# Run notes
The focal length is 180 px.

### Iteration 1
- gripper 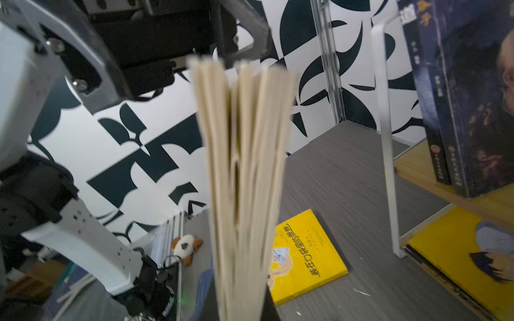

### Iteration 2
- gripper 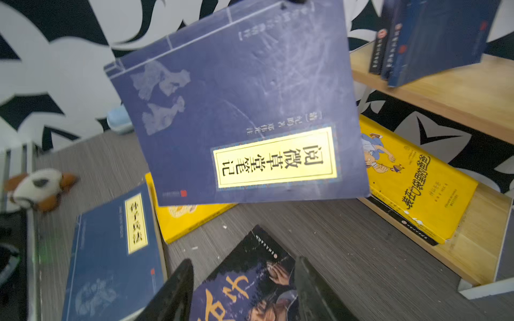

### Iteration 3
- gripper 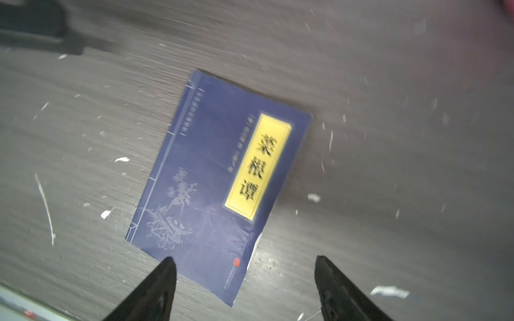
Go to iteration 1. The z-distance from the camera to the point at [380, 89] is 18.1cm.
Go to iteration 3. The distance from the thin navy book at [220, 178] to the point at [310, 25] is 17.2cm.
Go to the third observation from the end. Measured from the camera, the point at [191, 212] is 74.9cm away.
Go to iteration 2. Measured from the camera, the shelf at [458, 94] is 19.6cm away.
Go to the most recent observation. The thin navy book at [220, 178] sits 18.1cm from the camera.
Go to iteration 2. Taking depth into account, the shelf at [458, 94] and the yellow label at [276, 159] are 22.7cm apart.
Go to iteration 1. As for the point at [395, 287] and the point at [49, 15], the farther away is the point at [395, 287].
